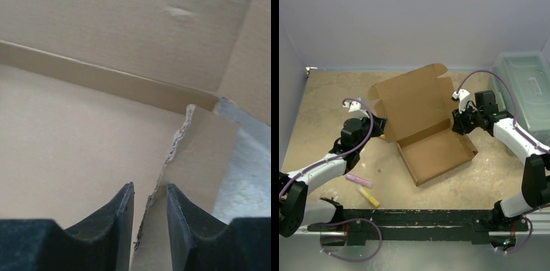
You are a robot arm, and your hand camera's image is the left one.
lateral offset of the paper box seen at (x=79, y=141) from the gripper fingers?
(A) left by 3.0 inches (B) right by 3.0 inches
(A) left by 3.0 inches
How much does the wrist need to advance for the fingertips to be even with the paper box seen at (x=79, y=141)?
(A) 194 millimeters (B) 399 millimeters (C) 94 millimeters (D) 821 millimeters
(C) 94 millimeters
